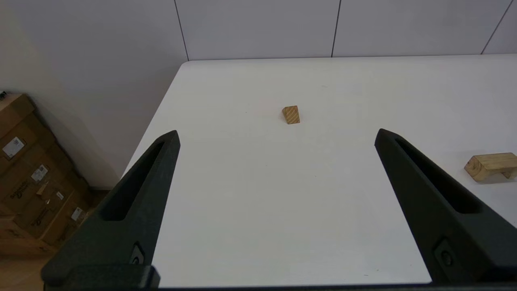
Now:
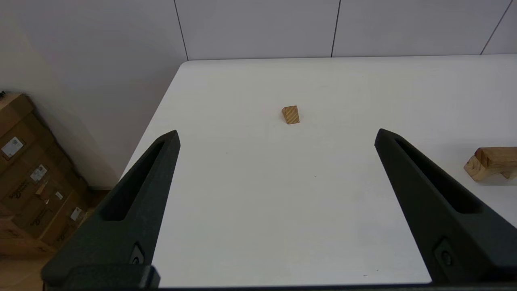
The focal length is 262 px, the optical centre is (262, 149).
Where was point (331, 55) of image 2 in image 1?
[331, 55]
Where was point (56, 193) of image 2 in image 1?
[57, 193]
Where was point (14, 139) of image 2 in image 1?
[15, 139]
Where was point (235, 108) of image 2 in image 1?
[235, 109]
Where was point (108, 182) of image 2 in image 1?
[109, 183]
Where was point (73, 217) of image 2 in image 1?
[74, 217]
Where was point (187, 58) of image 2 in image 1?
[188, 58]
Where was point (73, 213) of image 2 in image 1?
[74, 213]
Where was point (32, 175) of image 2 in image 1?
[33, 175]
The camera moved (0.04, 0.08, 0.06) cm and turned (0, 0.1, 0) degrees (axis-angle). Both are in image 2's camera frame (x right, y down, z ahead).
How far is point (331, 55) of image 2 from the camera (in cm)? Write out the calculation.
Same point in image 1: (331, 55)
Lens distortion: small
Without the rotation = (331, 55) rotated by (0, -0.1, 0) degrees = (331, 55)
Disparity in x = 331 - 331 = 0 px, too small to triangulate
Depth ≈ 71.8 cm
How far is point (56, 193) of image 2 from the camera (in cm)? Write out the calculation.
Same point in image 1: (57, 193)
Lens distortion: small
Without the rotation = (57, 193) rotated by (0, -0.1, 0) degrees = (56, 193)
Disparity in x = 56 - 56 = 0 px, too small to triangulate
Depth ≈ 106.0 cm
